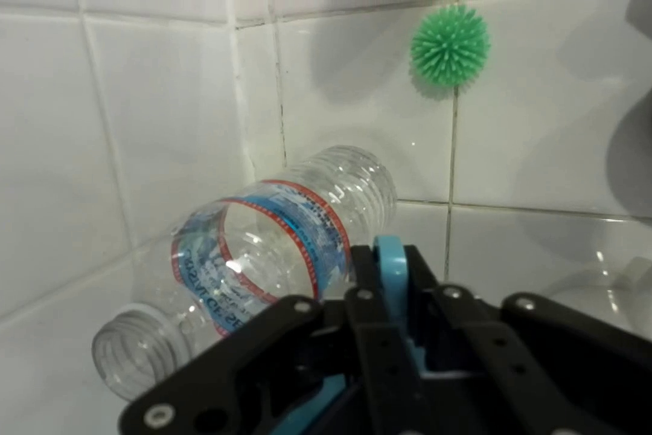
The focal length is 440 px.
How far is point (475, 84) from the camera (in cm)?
24.2
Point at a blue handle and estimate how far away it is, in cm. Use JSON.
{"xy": [394, 271], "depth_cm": 15.1}
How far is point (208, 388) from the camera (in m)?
0.09
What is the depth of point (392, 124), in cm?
26.8
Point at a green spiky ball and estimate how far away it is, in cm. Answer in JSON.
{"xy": [449, 46], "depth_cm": 21.7}
